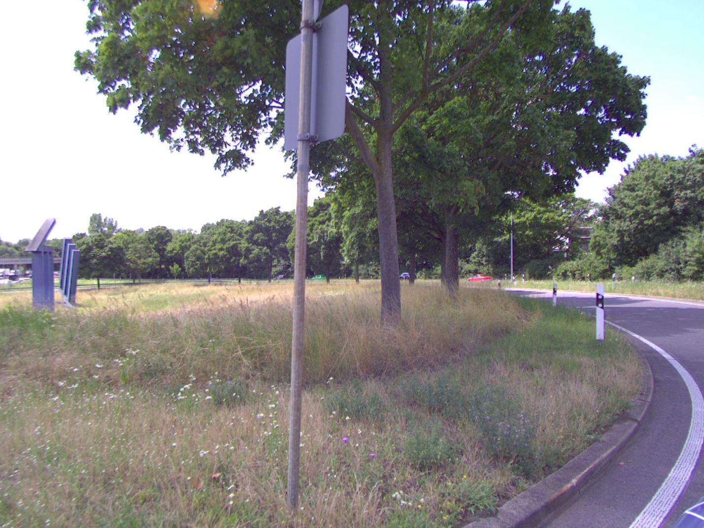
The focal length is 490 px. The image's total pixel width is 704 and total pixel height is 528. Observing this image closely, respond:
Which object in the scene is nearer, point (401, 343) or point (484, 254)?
point (401, 343)

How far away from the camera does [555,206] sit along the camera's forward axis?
63913 millimetres

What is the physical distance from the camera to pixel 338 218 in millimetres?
33864

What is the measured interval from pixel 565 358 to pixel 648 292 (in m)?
25.6

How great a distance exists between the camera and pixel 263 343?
20.7 ft

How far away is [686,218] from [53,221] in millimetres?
75705

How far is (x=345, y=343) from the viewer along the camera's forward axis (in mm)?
6685

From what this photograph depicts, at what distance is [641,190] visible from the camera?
4877 cm

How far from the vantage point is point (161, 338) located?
6.75 metres

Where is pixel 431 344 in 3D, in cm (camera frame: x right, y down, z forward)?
(119, 118, 755)

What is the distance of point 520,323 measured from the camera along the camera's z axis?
1294 centimetres

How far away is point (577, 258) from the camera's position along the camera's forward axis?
63344mm

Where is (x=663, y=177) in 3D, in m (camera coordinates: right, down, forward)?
(29.47, -7.87, 49.40)

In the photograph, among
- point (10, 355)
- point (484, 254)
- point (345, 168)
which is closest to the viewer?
point (10, 355)

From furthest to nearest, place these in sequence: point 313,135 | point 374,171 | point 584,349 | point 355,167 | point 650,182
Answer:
point 650,182 > point 355,167 > point 374,171 > point 584,349 > point 313,135

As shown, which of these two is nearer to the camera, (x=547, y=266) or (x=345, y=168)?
(x=345, y=168)

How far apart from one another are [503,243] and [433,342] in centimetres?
6663

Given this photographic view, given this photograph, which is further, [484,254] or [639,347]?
[484,254]

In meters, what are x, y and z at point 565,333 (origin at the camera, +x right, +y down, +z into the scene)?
(4.72, 1.49, 11.32)

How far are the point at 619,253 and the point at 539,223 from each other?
13.5 metres

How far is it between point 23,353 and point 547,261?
66.0 metres

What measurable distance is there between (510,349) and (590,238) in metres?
55.0

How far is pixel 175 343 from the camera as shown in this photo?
641 cm
